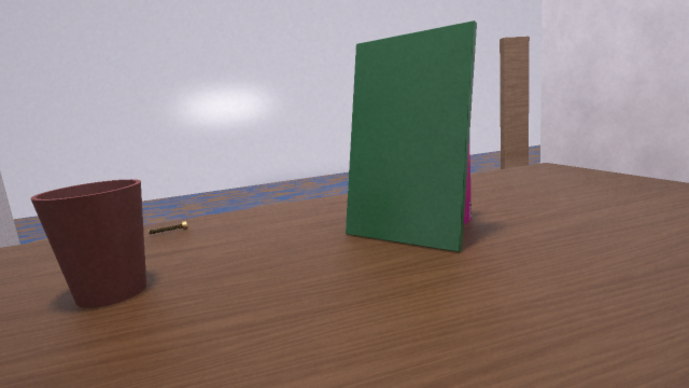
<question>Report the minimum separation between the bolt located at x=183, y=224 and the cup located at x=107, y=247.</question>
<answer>12 centimeters</answer>
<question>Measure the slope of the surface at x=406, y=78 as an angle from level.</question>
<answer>77°</answer>
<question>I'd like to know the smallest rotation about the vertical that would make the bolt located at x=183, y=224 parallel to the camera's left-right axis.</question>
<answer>27°</answer>
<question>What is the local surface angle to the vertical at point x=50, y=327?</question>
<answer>90°</answer>
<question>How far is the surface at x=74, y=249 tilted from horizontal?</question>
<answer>83°</answer>
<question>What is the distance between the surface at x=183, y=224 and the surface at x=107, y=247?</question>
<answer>18 centimeters</answer>
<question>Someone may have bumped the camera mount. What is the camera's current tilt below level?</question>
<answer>12°</answer>
